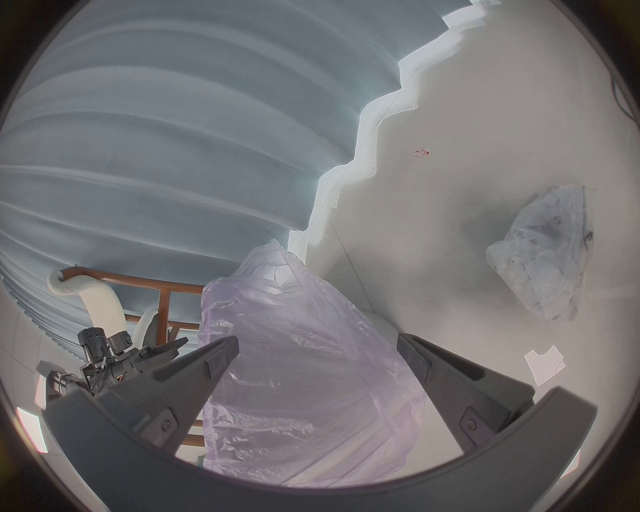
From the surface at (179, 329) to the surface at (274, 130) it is 79.0 centimetres.
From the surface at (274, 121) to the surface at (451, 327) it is 45.0 centimetres.
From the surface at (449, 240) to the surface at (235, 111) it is 42.8 centimetres.
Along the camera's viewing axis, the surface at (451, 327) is 17.0 centimetres out.
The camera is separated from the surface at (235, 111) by 25.3 centimetres.
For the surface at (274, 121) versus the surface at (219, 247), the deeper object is the surface at (219, 247).
